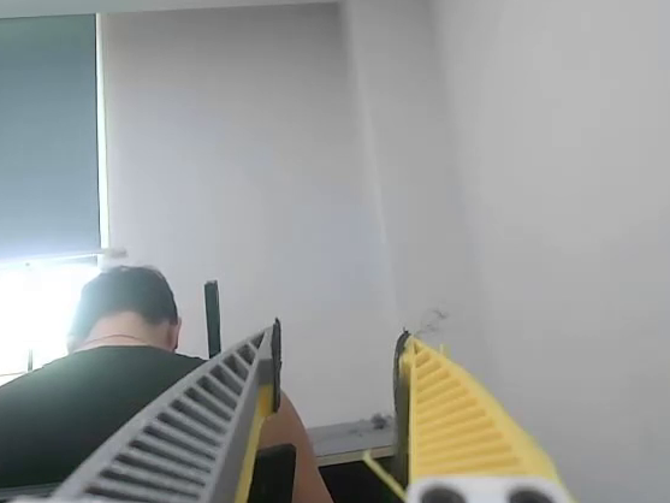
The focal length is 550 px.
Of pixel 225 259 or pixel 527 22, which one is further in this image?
pixel 225 259

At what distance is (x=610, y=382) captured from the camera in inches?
42.53

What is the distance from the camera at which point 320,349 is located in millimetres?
1834

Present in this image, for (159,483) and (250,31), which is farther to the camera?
(250,31)

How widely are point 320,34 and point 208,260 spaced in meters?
0.890

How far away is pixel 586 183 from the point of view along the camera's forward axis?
1.088 m

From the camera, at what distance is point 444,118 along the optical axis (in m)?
1.741

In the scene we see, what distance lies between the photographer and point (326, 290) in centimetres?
184.9

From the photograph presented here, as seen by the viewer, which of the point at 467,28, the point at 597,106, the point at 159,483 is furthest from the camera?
the point at 467,28

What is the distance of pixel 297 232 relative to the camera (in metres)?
1.863

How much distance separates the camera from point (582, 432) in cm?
118.9

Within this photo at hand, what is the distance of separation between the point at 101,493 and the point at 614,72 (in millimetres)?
1102

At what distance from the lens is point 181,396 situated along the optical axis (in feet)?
0.320

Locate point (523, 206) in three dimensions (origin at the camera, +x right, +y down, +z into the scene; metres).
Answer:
(0.461, -0.110, 1.334)

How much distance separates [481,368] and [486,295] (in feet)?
0.776

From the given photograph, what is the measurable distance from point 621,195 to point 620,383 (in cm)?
35.9

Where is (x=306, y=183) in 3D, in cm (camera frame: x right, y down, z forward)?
(-10.0, -23.4, 187.6)

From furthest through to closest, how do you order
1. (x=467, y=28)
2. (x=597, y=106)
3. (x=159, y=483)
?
(x=467, y=28)
(x=597, y=106)
(x=159, y=483)

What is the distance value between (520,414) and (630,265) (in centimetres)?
61.6

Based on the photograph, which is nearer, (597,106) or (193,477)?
(193,477)

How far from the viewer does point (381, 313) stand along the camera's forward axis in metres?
1.834

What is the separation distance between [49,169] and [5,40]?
1.631 ft

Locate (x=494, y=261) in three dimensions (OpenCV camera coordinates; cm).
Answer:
(44.1, 2.8, 150.8)
